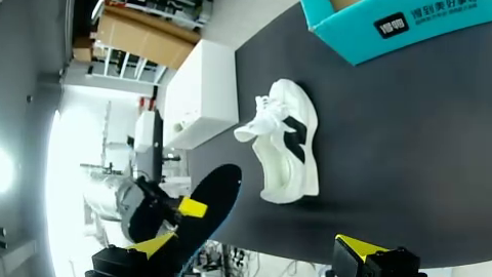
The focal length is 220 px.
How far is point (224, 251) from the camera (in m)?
1.976
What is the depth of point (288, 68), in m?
0.542
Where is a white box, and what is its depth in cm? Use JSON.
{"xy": [200, 94], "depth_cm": 61.5}
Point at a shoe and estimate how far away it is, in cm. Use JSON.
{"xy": [282, 127], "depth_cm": 43.4}
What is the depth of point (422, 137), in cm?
29.2
